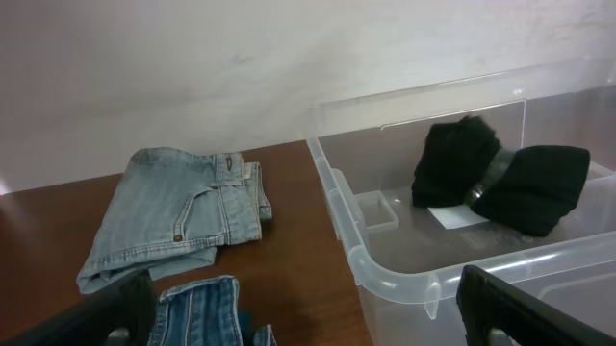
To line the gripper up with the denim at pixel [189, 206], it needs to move 15.1 cm left.
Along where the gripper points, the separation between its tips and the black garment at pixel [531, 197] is 19.7 cm.
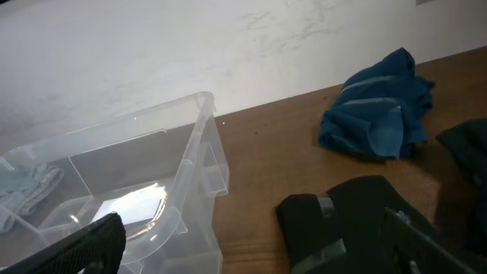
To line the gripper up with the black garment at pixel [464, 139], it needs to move 22.6 cm right.
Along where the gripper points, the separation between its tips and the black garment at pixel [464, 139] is 15.4 cm.
